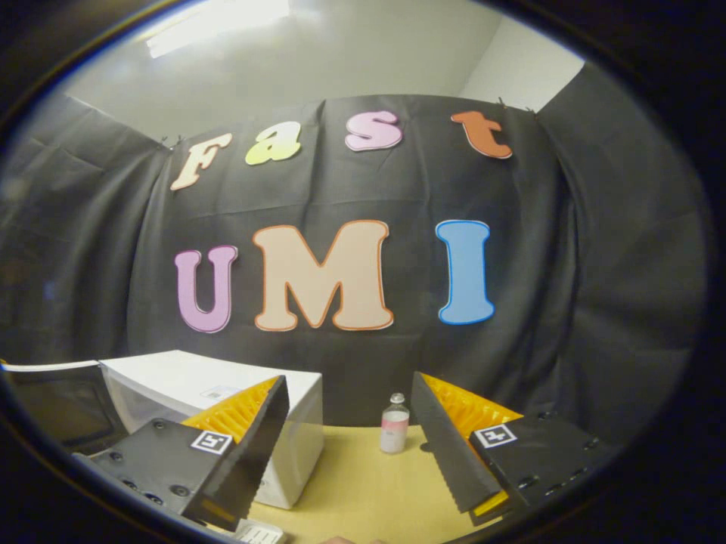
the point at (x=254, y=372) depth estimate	0.408 meters
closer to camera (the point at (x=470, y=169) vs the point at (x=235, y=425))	the point at (x=235, y=425)
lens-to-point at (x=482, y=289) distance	0.585 meters
